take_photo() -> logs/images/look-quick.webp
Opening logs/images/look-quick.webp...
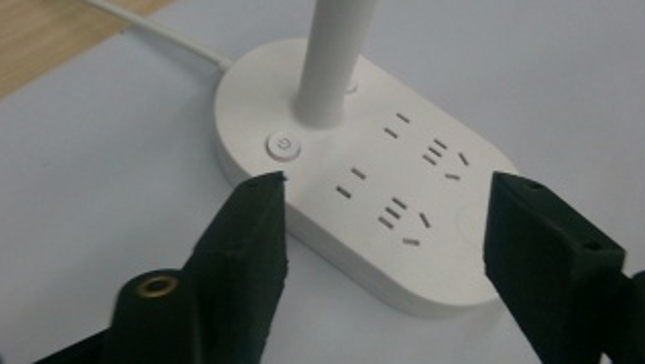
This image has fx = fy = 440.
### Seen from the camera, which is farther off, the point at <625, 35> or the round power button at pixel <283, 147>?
the point at <625, 35>

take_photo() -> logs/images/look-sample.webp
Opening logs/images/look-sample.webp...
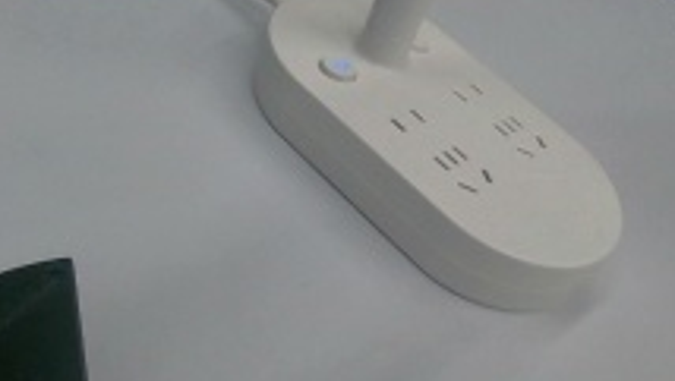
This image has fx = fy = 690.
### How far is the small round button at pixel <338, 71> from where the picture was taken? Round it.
about 0.29 metres

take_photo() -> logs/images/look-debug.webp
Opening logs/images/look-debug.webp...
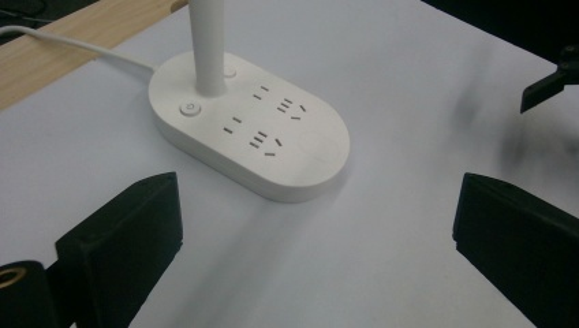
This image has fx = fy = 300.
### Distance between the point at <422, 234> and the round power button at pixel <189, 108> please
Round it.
about 0.22 metres

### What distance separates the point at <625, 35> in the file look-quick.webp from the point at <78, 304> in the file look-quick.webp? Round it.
about 0.43 metres

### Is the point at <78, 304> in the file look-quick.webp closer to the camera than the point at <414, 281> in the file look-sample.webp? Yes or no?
yes

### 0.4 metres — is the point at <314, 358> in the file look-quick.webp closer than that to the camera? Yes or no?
yes

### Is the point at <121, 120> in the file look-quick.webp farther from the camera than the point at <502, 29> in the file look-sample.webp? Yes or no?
no

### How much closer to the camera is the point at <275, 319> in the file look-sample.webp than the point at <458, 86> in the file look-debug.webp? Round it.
0.13 metres

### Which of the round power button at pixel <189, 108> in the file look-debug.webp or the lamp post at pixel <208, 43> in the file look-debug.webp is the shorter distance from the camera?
the lamp post

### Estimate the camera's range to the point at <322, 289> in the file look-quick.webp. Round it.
about 0.22 metres

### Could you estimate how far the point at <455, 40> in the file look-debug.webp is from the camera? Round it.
about 0.42 metres

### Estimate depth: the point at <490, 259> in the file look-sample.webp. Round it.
about 0.25 metres

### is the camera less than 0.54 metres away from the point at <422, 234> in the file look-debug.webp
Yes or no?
yes

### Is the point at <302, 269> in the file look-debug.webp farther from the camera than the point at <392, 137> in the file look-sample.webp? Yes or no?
no

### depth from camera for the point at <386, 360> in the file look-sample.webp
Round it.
about 0.24 metres

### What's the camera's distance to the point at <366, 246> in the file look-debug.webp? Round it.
about 0.24 metres

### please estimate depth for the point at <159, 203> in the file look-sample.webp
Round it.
about 0.25 metres

